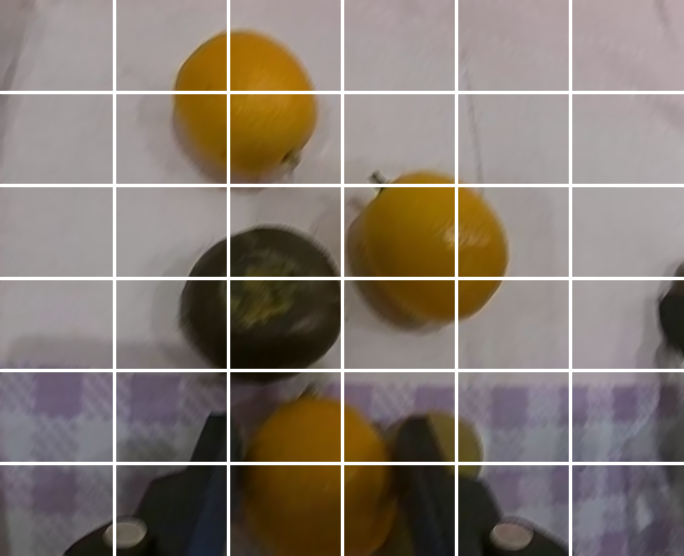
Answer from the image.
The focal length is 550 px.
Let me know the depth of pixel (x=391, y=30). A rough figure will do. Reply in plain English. Pixel (x=391, y=30) sits about 178 mm away.
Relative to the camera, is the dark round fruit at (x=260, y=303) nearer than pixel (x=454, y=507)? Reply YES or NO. NO
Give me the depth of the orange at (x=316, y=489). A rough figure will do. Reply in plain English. 106 mm.
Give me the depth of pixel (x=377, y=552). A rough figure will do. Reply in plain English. 124 mm, roughly.
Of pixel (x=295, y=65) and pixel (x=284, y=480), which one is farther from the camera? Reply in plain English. The more distant is pixel (x=295, y=65).
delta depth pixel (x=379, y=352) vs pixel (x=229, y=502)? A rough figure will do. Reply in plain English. Pixel (x=379, y=352) is 49 mm farther back.
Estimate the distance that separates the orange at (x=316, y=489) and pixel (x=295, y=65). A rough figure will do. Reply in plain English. About 102 mm.
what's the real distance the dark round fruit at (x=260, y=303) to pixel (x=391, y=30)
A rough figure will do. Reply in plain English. It's about 114 mm.
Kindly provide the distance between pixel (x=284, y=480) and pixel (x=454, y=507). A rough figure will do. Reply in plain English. 38 mm or so.
